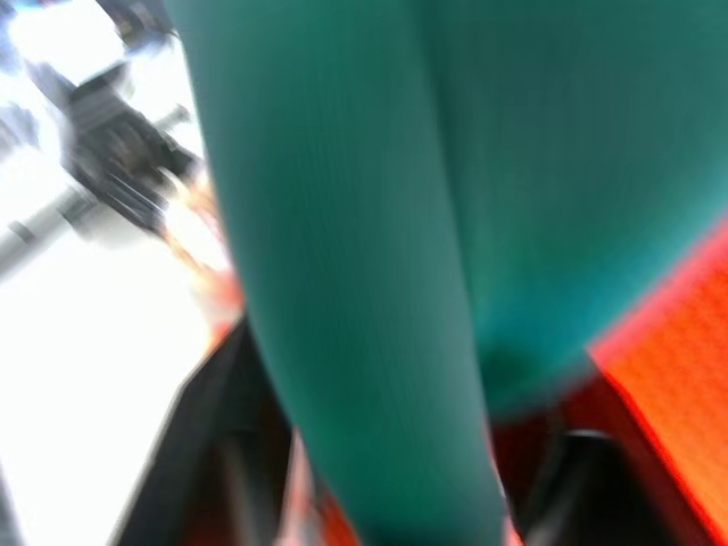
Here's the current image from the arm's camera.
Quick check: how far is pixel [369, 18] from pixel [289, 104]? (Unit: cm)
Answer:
Just about 1.6 cm.
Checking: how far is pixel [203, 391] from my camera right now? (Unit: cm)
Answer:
Around 6.4 cm.
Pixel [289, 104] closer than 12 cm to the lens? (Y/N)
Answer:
Y
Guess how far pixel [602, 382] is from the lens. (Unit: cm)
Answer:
Depth: 6.5 cm.
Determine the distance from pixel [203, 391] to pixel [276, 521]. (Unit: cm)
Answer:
Approximately 2.5 cm.
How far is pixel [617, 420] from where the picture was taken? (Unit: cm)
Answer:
Roughly 6.1 cm.
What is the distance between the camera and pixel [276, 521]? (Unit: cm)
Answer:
Roughly 7.0 cm from the viewpoint.
